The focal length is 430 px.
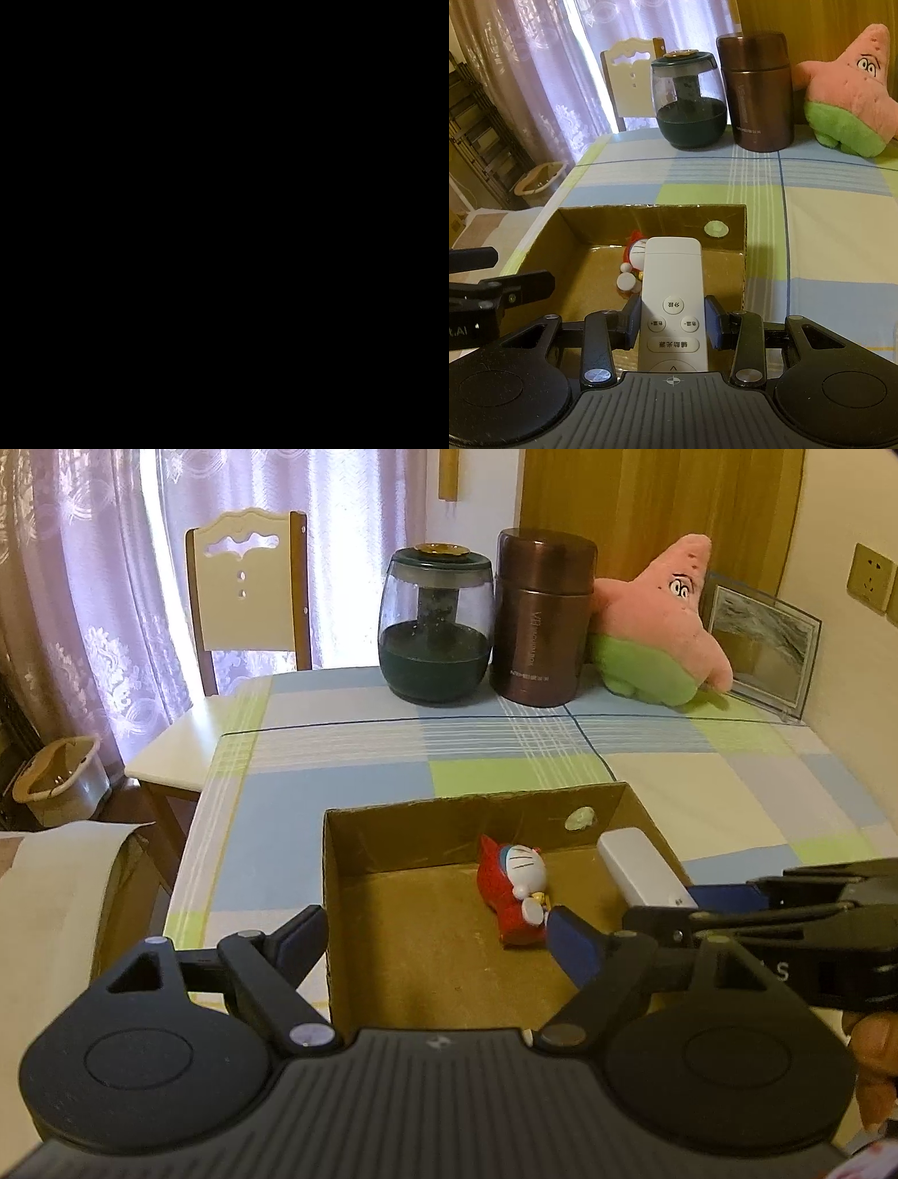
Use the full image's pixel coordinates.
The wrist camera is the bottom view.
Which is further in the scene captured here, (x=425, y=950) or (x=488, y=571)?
(x=488, y=571)

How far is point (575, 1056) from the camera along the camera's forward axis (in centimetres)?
5.7

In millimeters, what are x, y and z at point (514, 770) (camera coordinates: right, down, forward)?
(61, -40, 394)

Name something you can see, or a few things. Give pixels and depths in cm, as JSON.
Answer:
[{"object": "toy", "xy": [517, 896], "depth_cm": 24.5}, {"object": "curtain", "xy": [106, 586], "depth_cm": 89.9}]

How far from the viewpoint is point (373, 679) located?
49.3 cm

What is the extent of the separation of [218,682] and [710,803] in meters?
1.344

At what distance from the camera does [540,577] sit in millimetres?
382

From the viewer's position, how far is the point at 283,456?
0.825m

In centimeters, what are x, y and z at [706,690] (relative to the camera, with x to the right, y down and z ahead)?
(39.1, -18.4, 54.3)

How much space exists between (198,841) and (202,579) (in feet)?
3.215

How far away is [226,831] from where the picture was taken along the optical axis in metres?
0.315

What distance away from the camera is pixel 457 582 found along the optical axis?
383 millimetres

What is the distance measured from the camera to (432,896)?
0.286 m

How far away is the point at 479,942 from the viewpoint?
0.867 feet

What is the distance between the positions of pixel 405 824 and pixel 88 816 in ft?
5.163

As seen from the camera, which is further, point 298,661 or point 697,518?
point 298,661

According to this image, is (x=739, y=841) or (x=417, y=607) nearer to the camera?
(x=739, y=841)

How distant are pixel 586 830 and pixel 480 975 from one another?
0.138 m
